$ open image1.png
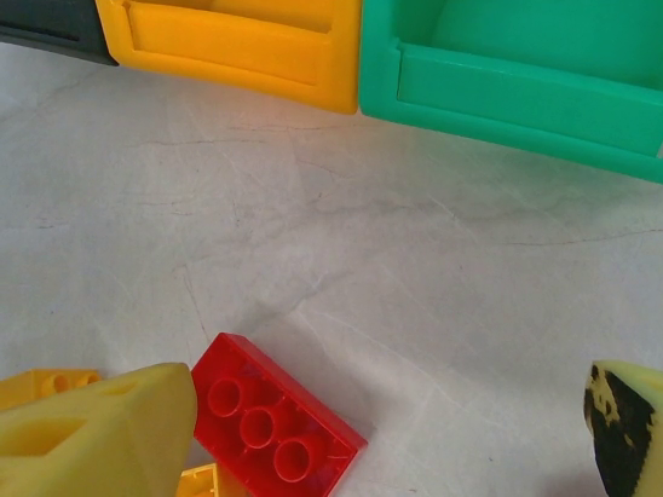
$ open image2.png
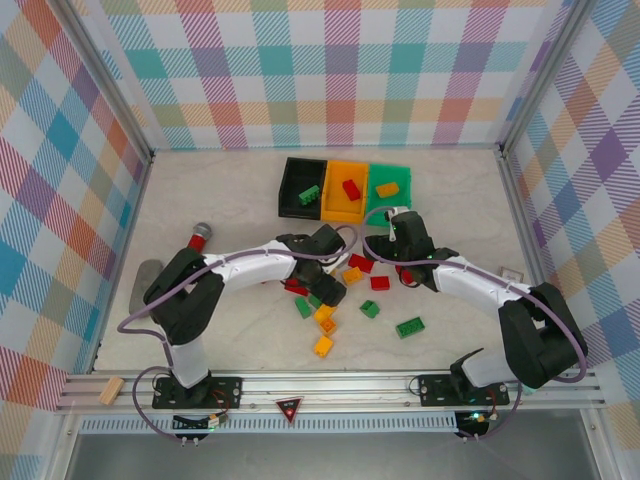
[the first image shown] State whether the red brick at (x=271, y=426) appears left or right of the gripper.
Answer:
left
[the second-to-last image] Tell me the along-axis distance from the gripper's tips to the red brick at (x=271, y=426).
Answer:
1.7 in
